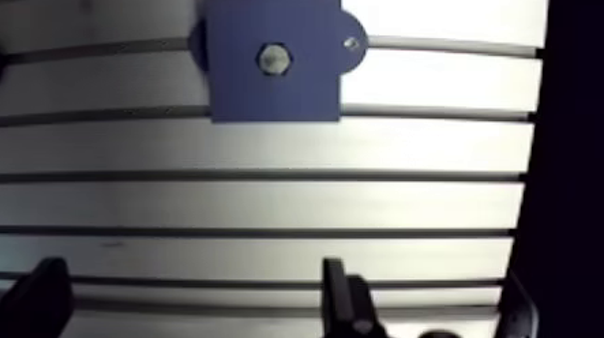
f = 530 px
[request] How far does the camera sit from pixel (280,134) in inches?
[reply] 14.8 in
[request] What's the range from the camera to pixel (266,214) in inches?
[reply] 15.8 in
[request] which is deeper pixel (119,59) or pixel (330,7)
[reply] pixel (119,59)
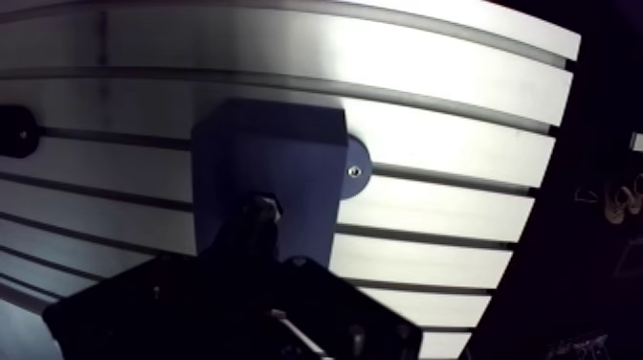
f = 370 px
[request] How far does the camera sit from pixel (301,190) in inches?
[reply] 6.8 in
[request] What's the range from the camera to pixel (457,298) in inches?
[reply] 11.6 in
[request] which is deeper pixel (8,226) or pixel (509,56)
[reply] pixel (8,226)
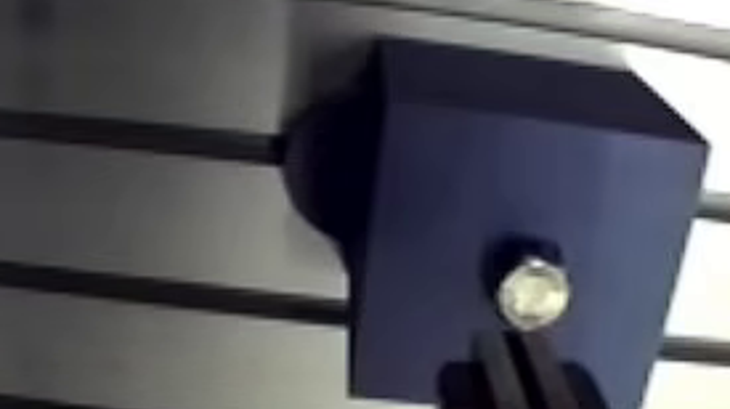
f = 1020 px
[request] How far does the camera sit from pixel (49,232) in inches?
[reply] 11.9 in
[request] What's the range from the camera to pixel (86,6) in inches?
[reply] 10.9 in
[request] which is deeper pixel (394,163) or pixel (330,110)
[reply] pixel (330,110)
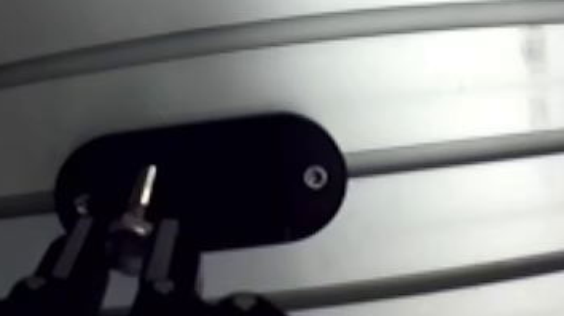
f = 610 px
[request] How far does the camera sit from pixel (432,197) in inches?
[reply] 8.8 in
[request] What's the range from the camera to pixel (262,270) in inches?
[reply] 8.9 in
